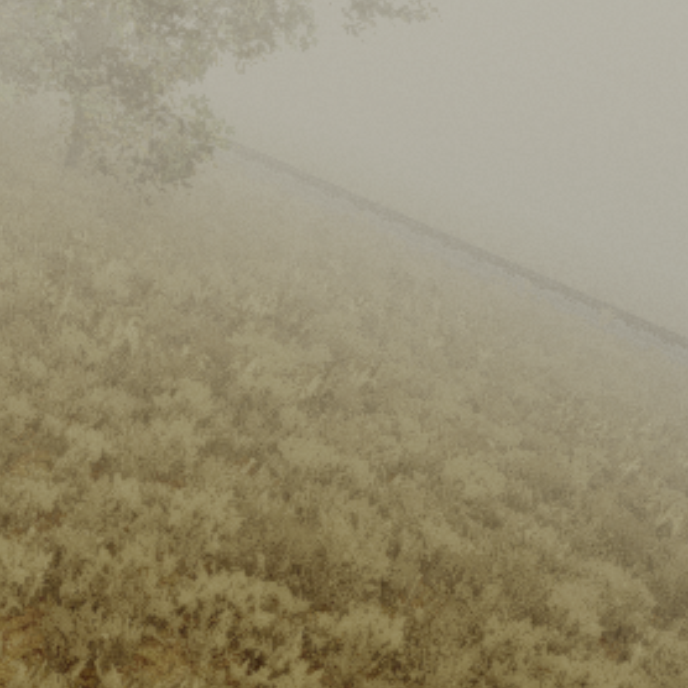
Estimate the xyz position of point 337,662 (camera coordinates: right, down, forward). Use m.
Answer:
(-0.05, 2.18, 5.29)

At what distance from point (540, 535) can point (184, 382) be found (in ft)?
13.3

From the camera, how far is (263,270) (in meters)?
13.9

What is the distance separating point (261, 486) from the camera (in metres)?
7.11

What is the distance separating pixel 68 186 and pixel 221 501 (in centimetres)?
1009

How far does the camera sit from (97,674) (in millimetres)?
4455

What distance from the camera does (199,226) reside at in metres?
15.2

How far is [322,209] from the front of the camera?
25.2 metres

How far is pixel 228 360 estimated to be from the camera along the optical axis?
945 cm

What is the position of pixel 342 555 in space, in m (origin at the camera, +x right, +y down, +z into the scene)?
(-0.02, 1.65, 6.02)

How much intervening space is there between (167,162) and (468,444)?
774 cm

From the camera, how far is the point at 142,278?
1117 cm

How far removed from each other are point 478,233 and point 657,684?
3336 centimetres

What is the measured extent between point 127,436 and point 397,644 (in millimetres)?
3040

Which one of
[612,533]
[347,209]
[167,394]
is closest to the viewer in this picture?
[167,394]

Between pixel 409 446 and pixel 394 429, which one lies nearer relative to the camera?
pixel 409 446

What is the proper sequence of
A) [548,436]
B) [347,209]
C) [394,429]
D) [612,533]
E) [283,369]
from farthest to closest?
[347,209]
[548,436]
[283,369]
[394,429]
[612,533]

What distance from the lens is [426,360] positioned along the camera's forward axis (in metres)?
13.2

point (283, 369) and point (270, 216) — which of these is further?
point (270, 216)

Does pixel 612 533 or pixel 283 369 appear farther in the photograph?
pixel 283 369

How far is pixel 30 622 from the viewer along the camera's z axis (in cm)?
485

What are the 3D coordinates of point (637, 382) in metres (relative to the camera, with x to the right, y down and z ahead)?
(7.00, 0.99, 19.29)
